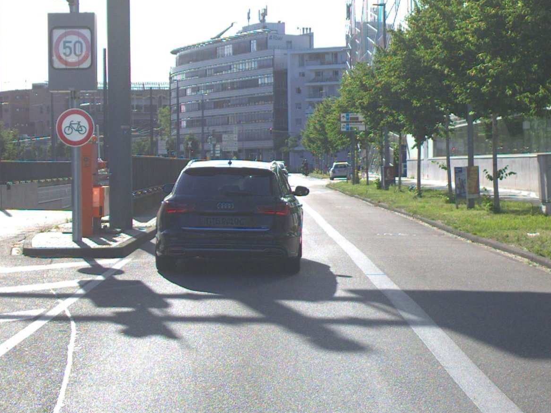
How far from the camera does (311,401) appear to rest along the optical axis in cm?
1025

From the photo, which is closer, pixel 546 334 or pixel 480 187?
pixel 546 334

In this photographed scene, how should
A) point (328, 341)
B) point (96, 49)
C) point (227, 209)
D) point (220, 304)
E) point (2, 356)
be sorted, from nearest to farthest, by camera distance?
point (2, 356)
point (328, 341)
point (220, 304)
point (227, 209)
point (96, 49)

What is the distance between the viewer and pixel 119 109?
2600 centimetres

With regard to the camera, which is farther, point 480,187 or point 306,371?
point 480,187

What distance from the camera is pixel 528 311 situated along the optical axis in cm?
1598

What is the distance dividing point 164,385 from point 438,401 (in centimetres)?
183

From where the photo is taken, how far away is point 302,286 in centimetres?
1860

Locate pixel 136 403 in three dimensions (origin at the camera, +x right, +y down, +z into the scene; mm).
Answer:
(-872, 1224, 10194)

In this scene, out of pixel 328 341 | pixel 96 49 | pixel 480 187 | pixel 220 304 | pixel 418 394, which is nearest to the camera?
pixel 418 394

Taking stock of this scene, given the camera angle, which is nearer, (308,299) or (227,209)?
(308,299)

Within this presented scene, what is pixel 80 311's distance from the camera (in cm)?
1546

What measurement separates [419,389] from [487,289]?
782 cm

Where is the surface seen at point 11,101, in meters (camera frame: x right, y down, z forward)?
(-11.39, -4.50, 70.18)

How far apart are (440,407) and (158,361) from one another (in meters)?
2.67

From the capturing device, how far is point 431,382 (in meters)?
11.2

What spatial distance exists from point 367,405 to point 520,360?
8.24 feet

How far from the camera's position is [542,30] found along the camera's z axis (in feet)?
93.8

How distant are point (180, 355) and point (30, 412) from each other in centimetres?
273

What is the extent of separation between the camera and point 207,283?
18.8 meters

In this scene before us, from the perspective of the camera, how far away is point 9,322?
14390 mm

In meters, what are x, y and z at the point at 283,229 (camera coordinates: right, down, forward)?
(0.10, 0.27, 19.42)

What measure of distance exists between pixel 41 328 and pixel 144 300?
2.68 metres
